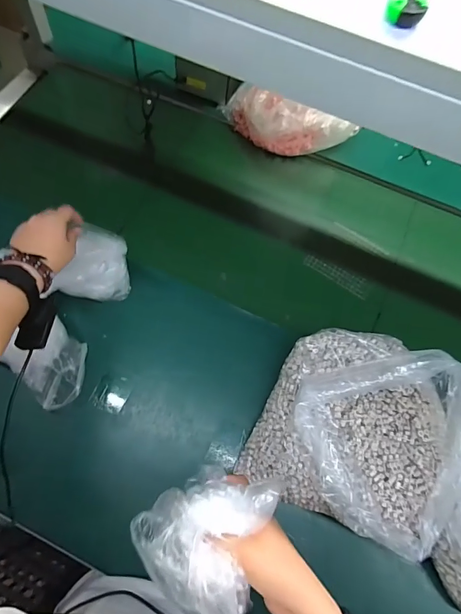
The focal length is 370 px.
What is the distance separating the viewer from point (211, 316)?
0.64 m

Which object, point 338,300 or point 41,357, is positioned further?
point 338,300

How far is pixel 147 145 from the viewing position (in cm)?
70.5

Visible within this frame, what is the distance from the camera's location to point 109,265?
0.56 metres

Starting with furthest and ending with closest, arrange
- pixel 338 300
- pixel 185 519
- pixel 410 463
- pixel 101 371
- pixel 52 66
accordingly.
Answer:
pixel 52 66
pixel 338 300
pixel 101 371
pixel 410 463
pixel 185 519

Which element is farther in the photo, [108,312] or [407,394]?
[108,312]

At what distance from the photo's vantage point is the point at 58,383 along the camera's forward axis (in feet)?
1.78

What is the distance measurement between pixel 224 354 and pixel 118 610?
0.36 meters

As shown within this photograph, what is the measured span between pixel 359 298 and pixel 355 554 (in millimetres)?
405

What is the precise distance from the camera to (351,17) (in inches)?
10.21

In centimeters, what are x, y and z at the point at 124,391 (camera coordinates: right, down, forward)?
(-17.0, 13.6, 58.0)

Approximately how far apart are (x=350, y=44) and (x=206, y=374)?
1.543 ft

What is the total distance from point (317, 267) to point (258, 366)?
9.04 inches

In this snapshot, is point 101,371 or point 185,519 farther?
point 101,371

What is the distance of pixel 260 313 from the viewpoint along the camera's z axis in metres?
0.66

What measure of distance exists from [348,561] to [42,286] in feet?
1.86

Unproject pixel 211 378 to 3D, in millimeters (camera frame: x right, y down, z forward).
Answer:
(-33, 120, 608)

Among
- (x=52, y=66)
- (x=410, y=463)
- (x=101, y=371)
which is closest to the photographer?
(x=410, y=463)

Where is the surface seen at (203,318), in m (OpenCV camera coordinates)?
(-0.048, 0.021, 0.641)

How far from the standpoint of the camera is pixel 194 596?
275 mm

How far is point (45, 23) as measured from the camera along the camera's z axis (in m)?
0.82

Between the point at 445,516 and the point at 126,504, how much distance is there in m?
0.43

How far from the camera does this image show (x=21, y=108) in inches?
35.11
